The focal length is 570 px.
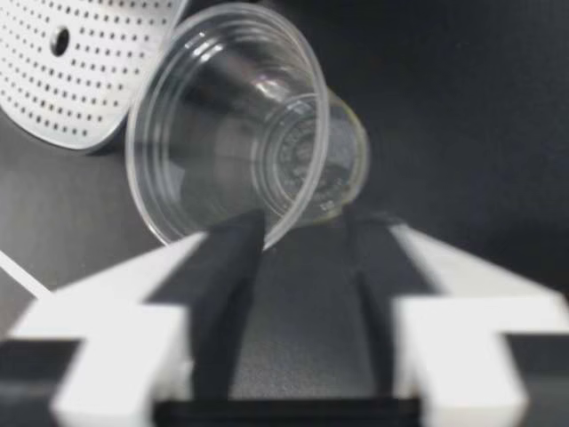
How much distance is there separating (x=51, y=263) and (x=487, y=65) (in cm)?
28.2

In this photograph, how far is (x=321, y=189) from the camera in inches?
10.13

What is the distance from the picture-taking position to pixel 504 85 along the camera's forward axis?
0.714 feet

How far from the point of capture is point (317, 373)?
0.819 feet

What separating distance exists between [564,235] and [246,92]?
142 millimetres

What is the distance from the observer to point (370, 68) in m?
0.25

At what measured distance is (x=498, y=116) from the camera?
8.58 inches

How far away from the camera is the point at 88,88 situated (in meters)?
0.31

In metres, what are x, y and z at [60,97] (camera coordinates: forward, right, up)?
(0.321, -0.126, 0.071)

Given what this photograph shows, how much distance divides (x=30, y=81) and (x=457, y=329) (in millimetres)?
340

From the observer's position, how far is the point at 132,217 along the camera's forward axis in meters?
0.32

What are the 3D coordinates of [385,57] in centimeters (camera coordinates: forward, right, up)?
(24.6, 4.5, 7.2)

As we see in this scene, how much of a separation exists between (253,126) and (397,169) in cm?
7.1

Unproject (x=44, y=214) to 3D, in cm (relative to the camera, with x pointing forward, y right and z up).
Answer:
(37.0, -15.5, 0.5)

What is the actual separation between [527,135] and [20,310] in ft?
1.07

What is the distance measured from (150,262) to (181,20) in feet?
0.71

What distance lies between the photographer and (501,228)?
21.3cm

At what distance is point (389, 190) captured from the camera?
23.9 centimetres
